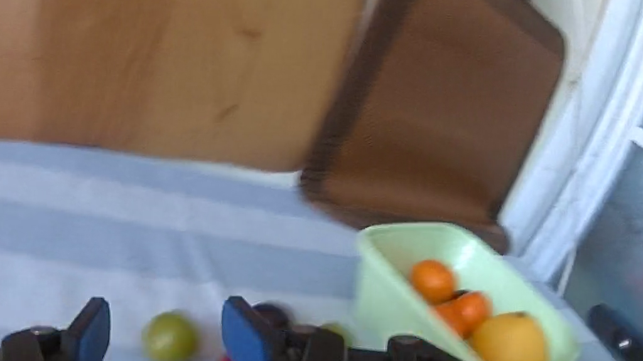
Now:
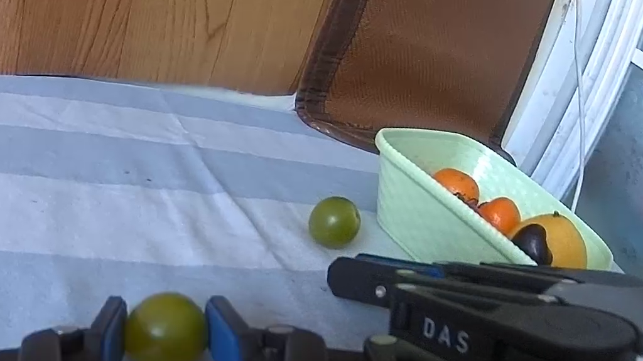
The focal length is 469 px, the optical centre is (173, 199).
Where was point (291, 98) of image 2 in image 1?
[294, 175]
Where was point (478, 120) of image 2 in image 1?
[476, 195]
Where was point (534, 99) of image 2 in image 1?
[535, 174]
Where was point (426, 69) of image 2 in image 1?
[427, 149]
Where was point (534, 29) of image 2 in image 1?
[538, 107]
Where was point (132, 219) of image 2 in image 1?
[131, 307]
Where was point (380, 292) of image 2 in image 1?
out of view
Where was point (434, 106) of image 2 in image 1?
[434, 183]
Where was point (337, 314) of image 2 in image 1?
out of view
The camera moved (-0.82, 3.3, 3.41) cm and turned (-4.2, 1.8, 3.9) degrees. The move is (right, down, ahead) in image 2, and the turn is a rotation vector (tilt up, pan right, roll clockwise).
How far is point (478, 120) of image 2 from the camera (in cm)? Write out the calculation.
Match in image 1: (476, 195)
Lens distortion: too large to triangulate
Depth ~ 53.1 cm
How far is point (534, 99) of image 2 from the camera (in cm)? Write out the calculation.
Match in image 1: (535, 174)
Lens distortion: too large to triangulate
Depth ~ 54.6 cm
